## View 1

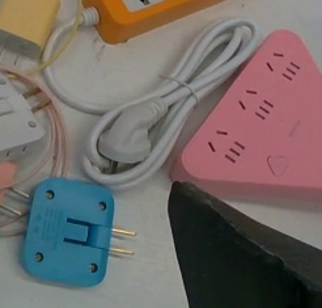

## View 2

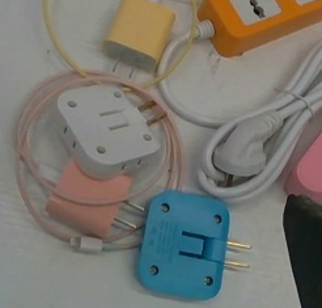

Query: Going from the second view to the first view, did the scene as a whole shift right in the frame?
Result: no
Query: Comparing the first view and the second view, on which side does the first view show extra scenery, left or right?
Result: right
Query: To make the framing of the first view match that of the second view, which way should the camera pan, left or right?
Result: left
